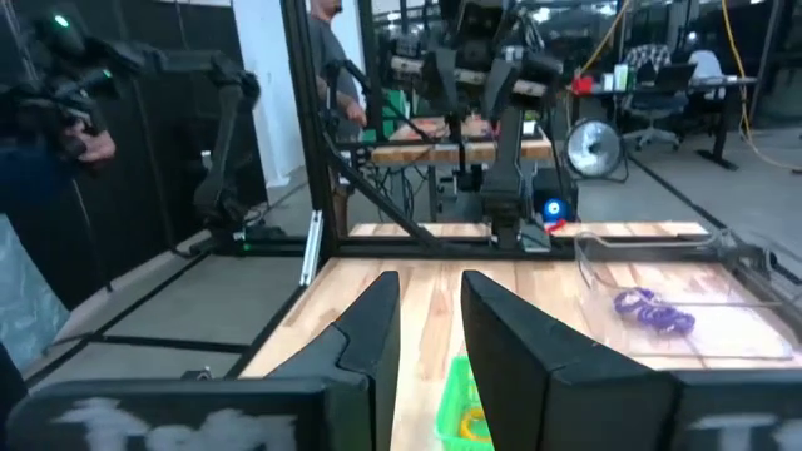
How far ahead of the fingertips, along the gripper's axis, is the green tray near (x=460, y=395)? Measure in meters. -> 0.261 meters
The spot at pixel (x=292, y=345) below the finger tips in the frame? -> Yes
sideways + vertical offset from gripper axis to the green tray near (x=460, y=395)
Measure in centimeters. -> Right by 5.7 centimeters; down by 28.4 centimeters
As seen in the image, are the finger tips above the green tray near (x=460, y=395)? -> Yes
